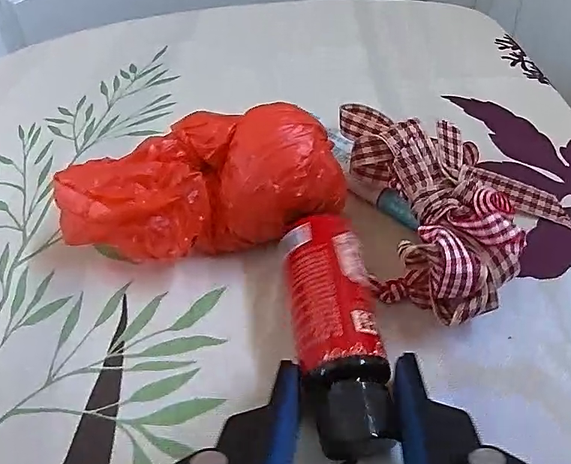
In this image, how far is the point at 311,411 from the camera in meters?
0.120

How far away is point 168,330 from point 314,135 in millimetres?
77

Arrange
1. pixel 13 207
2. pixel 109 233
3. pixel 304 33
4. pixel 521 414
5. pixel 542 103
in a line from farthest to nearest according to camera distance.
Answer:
1. pixel 304 33
2. pixel 542 103
3. pixel 13 207
4. pixel 109 233
5. pixel 521 414

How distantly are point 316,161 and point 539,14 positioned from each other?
628 millimetres

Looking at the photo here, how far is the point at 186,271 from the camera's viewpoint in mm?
159

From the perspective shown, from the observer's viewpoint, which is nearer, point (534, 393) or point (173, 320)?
point (534, 393)

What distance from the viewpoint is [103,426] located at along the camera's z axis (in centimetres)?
12.2

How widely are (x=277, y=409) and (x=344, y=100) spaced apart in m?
0.170

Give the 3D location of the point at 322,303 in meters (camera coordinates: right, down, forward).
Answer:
(0.010, 0.019, 0.120)

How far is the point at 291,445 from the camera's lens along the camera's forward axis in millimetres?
95

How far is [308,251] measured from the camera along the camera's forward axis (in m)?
0.133

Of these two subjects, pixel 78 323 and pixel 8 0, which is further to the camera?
pixel 8 0

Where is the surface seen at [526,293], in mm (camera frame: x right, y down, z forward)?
(80, 20, 138)

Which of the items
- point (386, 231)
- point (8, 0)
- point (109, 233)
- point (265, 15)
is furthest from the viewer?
point (8, 0)

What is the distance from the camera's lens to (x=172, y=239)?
0.141 m

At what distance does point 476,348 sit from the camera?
128 mm

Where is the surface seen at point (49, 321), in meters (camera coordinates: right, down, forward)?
(-0.086, 0.031, 0.149)

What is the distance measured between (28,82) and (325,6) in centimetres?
23.5

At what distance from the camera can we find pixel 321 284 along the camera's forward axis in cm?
12.4

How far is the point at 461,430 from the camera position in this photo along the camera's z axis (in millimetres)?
83

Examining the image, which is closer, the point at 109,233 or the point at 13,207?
the point at 109,233

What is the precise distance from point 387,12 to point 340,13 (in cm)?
3.6

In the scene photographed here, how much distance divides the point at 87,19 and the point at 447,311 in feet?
1.936
